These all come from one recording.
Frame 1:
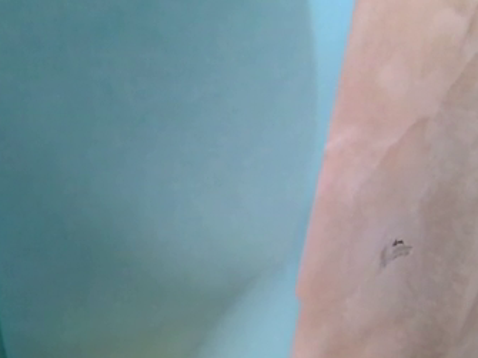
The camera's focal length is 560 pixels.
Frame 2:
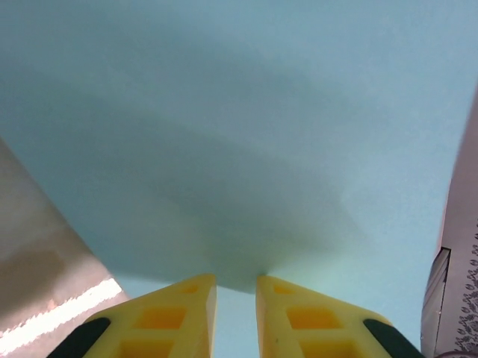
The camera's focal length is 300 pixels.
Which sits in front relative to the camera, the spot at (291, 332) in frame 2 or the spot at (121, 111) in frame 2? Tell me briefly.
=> Pretty sure it's the spot at (291, 332) in frame 2.
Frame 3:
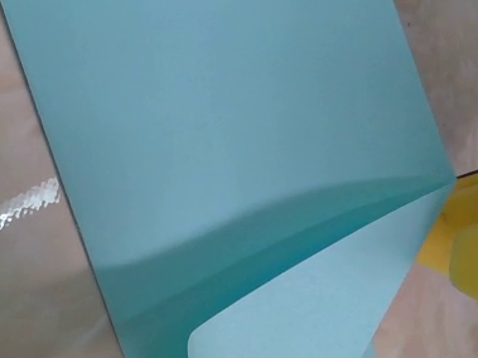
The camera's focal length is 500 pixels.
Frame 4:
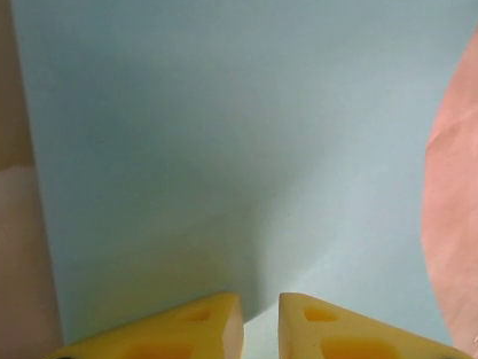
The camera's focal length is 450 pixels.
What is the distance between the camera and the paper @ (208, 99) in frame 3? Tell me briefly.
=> Somewhere near 13.8 cm.
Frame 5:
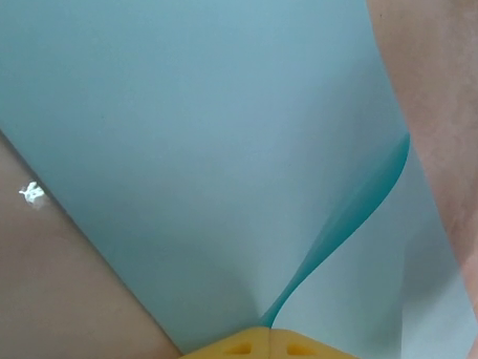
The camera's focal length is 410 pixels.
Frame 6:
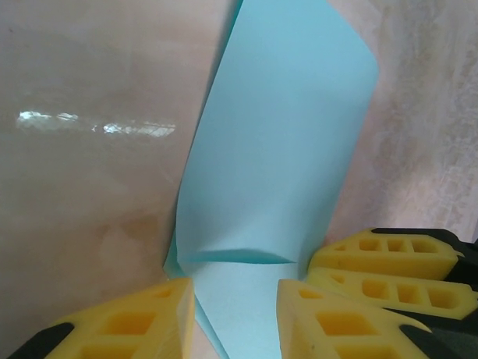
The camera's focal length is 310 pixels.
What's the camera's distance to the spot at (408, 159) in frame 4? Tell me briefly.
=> Roughly 11.5 cm.
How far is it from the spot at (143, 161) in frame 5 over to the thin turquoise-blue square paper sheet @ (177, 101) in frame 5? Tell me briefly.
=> Straight line: 1.4 cm.
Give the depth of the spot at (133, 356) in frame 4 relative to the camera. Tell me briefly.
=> It's about 7.2 cm away.
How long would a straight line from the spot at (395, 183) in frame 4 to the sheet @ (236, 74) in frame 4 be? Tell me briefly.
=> About 5.9 cm.
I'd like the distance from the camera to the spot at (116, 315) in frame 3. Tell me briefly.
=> Somewhere near 11.2 cm.
